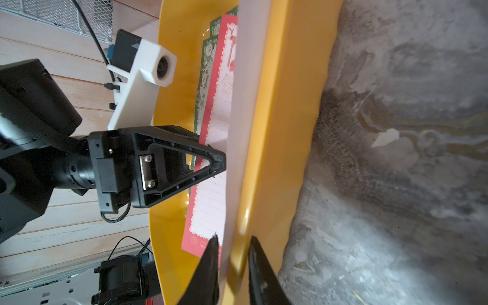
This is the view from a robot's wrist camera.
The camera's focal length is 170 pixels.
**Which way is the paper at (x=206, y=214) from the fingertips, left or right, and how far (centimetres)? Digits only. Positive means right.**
-2.9

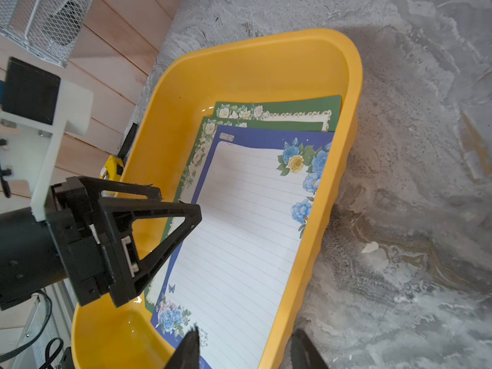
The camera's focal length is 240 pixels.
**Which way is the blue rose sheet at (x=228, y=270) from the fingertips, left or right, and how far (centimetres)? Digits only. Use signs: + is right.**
-2.1

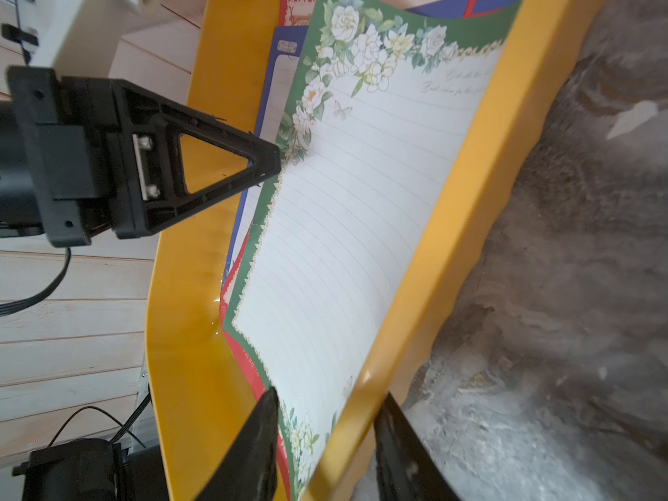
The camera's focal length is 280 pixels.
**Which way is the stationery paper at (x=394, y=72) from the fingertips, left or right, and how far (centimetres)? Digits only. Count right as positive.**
3.4

